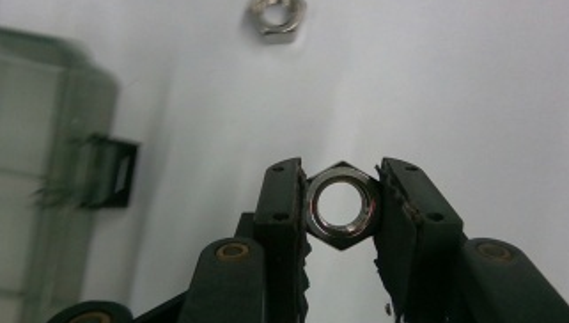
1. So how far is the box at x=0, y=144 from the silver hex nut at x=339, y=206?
Around 14.0 centimeters.
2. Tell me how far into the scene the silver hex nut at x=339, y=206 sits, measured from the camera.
I'd estimate 16.1 centimeters.
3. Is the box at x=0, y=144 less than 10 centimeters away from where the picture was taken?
Nope.
